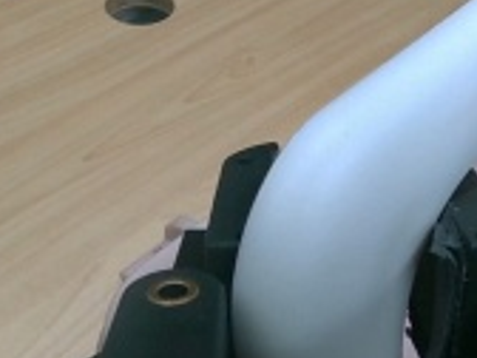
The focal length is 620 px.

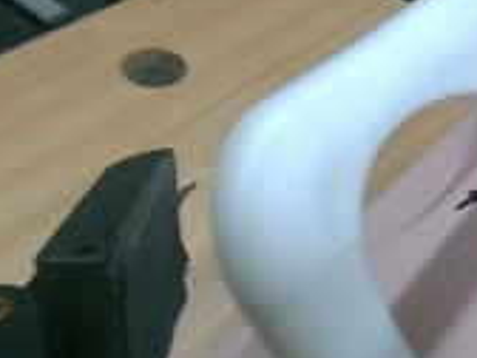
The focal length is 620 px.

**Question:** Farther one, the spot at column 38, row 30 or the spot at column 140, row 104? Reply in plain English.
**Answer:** Of the spot at column 38, row 30 and the spot at column 140, row 104, the one farther from the camera is the spot at column 38, row 30.

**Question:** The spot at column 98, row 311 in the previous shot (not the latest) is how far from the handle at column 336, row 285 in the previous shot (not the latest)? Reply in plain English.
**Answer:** The handle at column 336, row 285 in the previous shot (not the latest) and the spot at column 98, row 311 in the previous shot (not the latest) sit about 9.2 inches from each other.

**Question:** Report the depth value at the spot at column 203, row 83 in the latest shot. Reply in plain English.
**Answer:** From where the picture was taken, the spot at column 203, row 83 in the latest shot is about 18.8 inches away.

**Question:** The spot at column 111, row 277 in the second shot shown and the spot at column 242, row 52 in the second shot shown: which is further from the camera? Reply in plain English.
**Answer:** Of the spot at column 111, row 277 in the second shot shown and the spot at column 242, row 52 in the second shot shown, the one with the larger depth is the spot at column 242, row 52 in the second shot shown.

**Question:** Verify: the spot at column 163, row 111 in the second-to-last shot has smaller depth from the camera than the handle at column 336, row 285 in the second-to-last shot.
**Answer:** no

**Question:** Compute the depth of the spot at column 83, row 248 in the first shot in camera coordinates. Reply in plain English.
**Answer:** Looking through the camera, the spot at column 83, row 248 in the first shot is about 12.6 inches away.

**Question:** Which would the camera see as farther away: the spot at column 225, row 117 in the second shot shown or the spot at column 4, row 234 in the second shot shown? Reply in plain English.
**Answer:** Seen from the camera, of the spot at column 225, row 117 in the second shot shown and the spot at column 4, row 234 in the second shot shown the further one is the spot at column 225, row 117 in the second shot shown.

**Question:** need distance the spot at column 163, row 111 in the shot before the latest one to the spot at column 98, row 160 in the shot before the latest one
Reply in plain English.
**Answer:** Measured point to point, the spot at column 163, row 111 in the shot before the latest one and the spot at column 98, row 160 in the shot before the latest one are 2.1 inches apart.

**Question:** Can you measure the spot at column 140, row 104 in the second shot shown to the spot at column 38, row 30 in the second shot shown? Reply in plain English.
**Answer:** A straight line from the spot at column 140, row 104 in the second shot shown to the spot at column 38, row 30 in the second shot shown would be 49.5 inches long.

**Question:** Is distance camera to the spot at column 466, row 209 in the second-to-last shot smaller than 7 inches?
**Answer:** yes

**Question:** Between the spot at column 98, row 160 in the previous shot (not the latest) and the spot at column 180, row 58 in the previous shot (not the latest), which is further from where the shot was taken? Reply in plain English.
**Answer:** Between the spot at column 98, row 160 in the previous shot (not the latest) and the spot at column 180, row 58 in the previous shot (not the latest), the one that lies farther from the camera is the spot at column 180, row 58 in the previous shot (not the latest).

